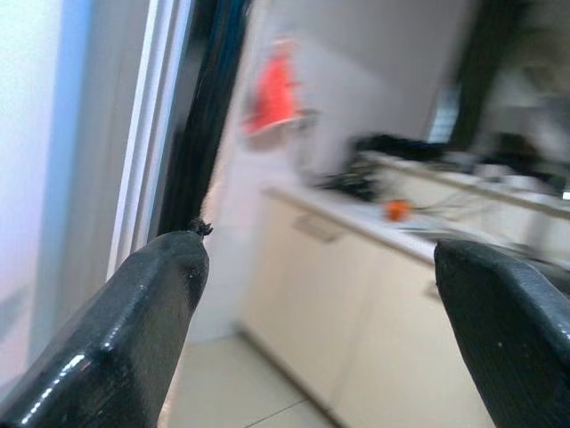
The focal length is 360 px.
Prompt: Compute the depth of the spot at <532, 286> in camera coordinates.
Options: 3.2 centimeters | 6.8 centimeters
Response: 6.8 centimeters

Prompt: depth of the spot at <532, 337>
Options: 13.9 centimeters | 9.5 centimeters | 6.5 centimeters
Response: 6.5 centimeters

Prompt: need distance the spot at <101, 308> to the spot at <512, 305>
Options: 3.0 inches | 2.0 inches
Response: 3.0 inches

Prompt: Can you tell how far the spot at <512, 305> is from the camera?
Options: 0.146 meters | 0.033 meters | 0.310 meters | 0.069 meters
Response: 0.069 meters

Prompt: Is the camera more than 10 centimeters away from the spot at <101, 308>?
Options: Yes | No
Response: No

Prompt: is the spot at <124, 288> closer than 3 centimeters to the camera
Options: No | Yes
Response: No

